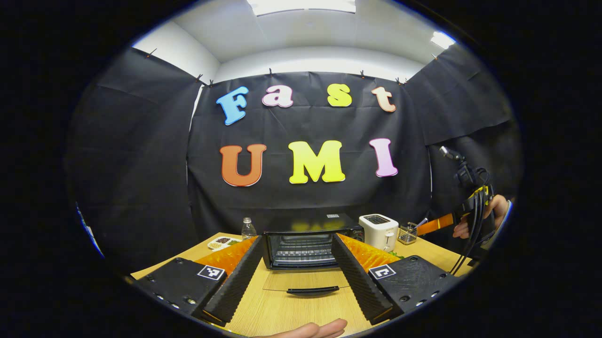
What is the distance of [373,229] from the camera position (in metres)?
0.476

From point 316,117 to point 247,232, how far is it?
894 millimetres

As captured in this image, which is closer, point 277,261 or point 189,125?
point 277,261

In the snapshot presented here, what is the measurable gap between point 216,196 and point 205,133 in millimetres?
518

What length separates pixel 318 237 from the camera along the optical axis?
2.144 ft

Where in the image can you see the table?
(282, 314)

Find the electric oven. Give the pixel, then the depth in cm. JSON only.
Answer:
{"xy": [308, 243], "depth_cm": 58.9}

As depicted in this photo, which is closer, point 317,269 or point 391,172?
point 317,269

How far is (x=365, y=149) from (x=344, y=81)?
0.663m

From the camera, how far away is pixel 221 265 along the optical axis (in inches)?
2.95

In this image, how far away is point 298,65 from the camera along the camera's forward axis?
1.039 meters

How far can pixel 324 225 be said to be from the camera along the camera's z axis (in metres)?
0.484

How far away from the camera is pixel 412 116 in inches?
33.30

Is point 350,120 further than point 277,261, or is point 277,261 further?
point 350,120

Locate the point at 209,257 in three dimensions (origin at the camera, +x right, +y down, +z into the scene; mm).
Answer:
(-68, 74, 81)

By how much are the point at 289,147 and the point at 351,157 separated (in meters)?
0.403

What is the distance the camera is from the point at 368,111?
919mm

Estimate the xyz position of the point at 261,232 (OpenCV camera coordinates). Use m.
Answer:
(-0.238, 0.428, 0.862)

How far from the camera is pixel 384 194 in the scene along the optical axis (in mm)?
854
